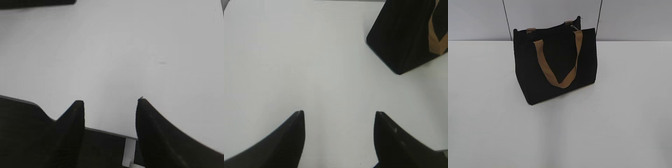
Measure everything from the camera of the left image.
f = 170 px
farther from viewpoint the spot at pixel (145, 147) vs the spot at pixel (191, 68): the spot at pixel (191, 68)
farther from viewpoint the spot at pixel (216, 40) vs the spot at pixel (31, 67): the spot at pixel (216, 40)
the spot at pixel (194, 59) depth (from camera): 40.4 cm
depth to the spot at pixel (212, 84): 38.0 cm
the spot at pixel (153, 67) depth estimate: 38.5 cm
